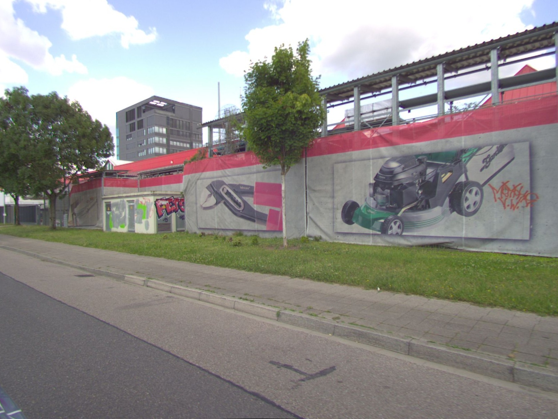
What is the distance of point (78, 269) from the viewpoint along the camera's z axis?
421 inches

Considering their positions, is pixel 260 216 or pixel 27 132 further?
pixel 27 132

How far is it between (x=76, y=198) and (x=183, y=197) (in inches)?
531

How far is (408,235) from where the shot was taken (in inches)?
454

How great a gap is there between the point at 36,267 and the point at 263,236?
8659mm

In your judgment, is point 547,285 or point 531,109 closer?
point 547,285

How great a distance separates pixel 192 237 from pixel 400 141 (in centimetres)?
1123

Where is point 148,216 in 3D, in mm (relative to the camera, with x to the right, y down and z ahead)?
(-8557, 444, 22362)

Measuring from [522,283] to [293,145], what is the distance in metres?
6.99

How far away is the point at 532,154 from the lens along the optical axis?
9428mm

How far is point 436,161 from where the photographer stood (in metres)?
11.0

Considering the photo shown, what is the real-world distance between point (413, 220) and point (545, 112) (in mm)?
4310

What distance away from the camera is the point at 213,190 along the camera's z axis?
17.8m

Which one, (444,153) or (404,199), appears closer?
(444,153)

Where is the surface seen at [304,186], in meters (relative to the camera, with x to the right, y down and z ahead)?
(1.02, -0.89, 14.20)

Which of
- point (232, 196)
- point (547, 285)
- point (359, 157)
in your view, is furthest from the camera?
point (232, 196)

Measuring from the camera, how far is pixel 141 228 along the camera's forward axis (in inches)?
899

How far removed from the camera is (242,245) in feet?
43.5

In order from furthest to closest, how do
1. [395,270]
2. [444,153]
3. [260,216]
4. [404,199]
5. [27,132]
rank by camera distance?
1. [27,132]
2. [260,216]
3. [404,199]
4. [444,153]
5. [395,270]

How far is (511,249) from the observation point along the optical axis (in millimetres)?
9637

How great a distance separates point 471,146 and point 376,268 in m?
4.94

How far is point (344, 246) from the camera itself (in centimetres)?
1242

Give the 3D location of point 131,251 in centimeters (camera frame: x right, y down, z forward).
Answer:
(-575, 159, 1330)
